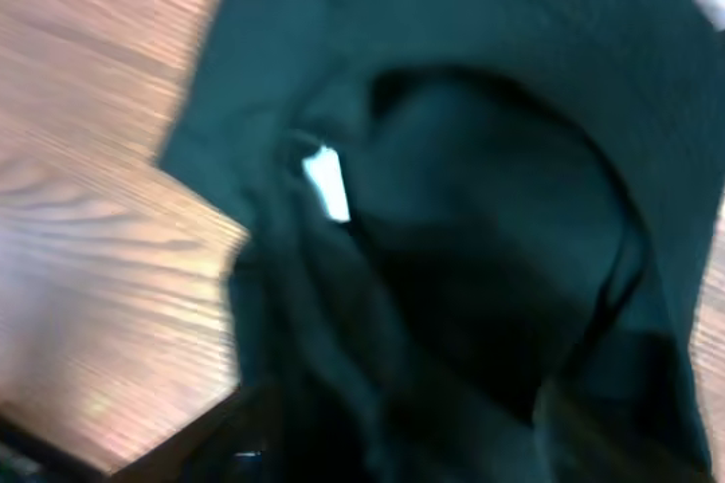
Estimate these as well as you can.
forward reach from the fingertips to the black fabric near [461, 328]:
111 mm
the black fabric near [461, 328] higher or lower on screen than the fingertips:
higher
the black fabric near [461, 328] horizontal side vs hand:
right
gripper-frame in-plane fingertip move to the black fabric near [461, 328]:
right by 26 mm, down by 62 mm
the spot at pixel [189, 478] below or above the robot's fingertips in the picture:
below
